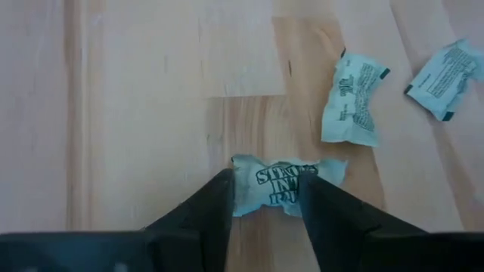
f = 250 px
Give me the fingertip distance to the packet @ 266,183. Measure in mm. 4 mm.
